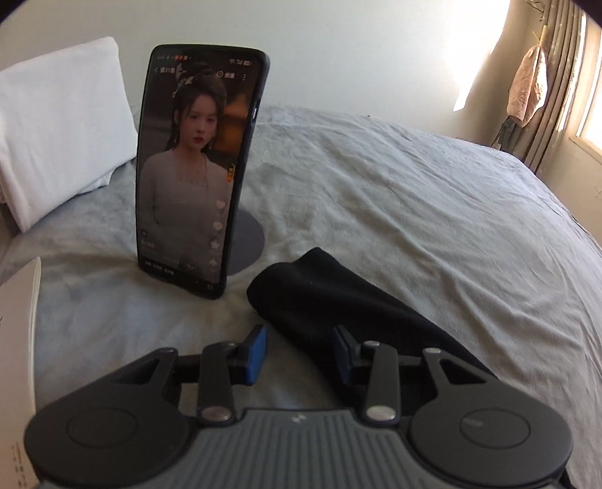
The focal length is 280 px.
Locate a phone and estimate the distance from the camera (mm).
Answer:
(195, 169), 147 mm

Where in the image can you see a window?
(593, 118)

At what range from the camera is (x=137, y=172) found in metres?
0.153

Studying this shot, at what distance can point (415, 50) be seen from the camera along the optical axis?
1.086 m

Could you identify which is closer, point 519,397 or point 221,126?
point 519,397

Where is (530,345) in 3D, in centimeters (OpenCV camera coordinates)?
(22.8, 7.9, 19.8)

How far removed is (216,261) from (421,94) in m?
1.707

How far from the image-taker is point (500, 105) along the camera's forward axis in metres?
1.554

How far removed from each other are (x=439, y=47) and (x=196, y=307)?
1806 mm

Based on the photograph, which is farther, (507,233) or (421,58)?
(421,58)

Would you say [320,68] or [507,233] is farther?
[320,68]

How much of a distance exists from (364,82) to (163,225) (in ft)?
4.557

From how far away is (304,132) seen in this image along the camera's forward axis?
425mm

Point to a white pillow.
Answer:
(56, 123)

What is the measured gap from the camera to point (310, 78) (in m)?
1.057

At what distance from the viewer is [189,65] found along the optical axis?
0.114 metres

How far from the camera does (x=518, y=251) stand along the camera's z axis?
333 mm

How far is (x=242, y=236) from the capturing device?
236mm

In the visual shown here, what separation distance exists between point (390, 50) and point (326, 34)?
383mm

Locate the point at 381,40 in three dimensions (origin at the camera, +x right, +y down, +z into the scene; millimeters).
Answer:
(400, -1092, 1002)
